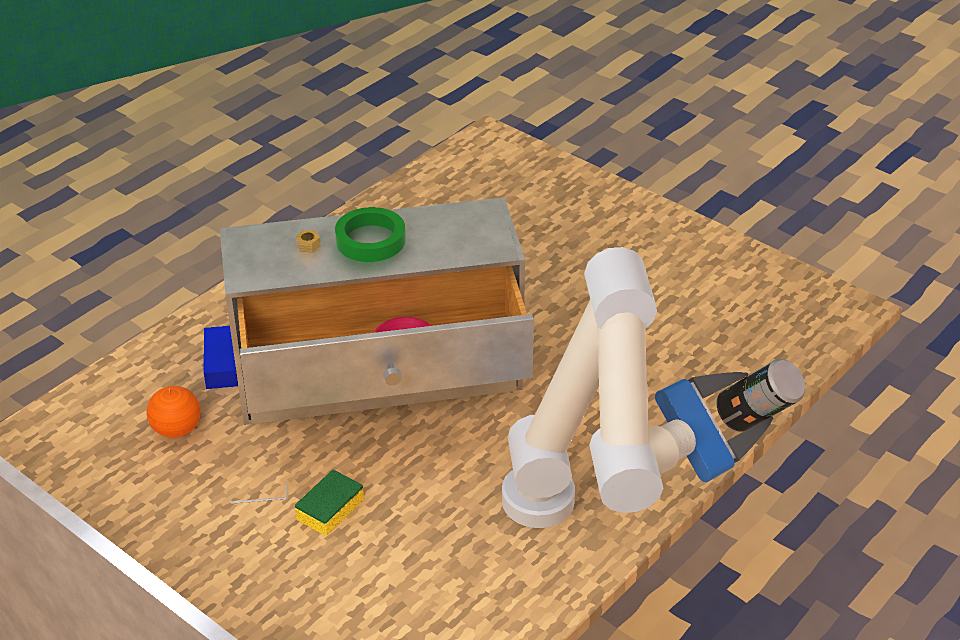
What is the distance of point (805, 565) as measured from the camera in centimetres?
312.8

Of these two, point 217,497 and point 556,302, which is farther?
point 556,302

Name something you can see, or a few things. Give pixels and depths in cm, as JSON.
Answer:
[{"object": "nut", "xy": [308, 241], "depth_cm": 226.7}]

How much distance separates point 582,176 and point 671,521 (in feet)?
2.886

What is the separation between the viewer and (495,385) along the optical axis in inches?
94.31

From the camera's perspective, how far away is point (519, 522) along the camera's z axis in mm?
2202

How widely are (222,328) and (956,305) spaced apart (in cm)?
204.6

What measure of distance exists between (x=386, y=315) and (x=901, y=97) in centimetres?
266.2

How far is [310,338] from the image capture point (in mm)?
2314

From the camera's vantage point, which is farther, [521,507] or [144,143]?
[144,143]

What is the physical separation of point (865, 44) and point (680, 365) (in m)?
2.605

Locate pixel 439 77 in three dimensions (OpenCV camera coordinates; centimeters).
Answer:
(-12.2, -73.3, 459.8)

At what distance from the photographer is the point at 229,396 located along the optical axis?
2.418 metres

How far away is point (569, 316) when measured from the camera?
8.420 feet

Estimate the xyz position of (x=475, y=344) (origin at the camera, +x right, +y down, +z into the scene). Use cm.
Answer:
(-0.6, 3.5, 218.3)

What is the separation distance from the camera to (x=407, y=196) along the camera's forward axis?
9.296 ft

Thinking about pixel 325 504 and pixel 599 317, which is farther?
pixel 325 504

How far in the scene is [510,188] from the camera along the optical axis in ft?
9.357
